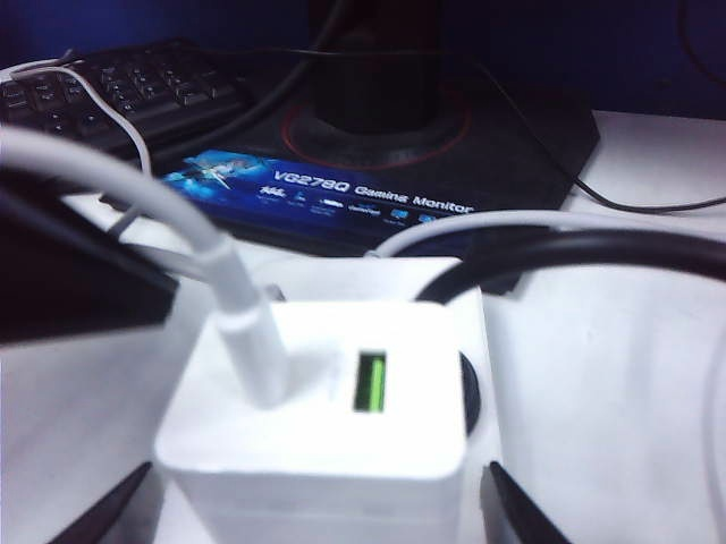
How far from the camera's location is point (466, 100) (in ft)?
1.12

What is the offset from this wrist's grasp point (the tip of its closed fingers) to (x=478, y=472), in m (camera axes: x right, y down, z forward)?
(0.037, 0.016, 0.040)

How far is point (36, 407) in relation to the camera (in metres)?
0.20

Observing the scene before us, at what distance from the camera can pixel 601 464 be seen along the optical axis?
0.540ft

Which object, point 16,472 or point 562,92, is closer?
point 16,472

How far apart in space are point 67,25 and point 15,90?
18.2 cm

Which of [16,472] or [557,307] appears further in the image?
[557,307]

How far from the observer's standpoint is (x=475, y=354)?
0.16 m

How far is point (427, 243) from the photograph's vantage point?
0.24 m

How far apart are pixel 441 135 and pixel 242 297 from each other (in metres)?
0.27

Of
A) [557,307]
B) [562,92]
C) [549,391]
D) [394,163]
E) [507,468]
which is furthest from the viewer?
[562,92]

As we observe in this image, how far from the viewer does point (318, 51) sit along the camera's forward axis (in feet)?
0.86

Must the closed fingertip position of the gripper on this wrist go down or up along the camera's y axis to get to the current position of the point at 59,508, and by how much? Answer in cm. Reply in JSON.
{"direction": "down", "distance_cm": 4.0}

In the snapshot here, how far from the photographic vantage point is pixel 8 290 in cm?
10.5

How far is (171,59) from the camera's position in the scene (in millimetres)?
370

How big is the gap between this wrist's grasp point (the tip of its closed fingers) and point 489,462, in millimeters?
60

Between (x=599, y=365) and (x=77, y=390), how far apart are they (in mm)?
200

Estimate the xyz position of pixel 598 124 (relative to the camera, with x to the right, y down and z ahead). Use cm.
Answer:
(14.8, -9.5, 33.6)

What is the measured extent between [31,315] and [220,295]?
0.228 ft

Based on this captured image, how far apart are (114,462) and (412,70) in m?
0.24

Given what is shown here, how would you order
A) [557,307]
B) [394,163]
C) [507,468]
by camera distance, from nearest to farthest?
[507,468], [557,307], [394,163]

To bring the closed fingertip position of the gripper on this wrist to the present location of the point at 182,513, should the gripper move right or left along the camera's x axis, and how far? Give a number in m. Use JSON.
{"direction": "left", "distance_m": 0.040}

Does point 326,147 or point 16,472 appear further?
point 326,147

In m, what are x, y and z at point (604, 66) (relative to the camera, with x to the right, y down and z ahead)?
(0.154, -0.134, 0.341)

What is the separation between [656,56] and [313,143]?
223 mm

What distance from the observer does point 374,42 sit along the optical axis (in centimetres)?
27.9

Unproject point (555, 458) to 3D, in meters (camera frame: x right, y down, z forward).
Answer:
(0.060, 0.061, 0.167)
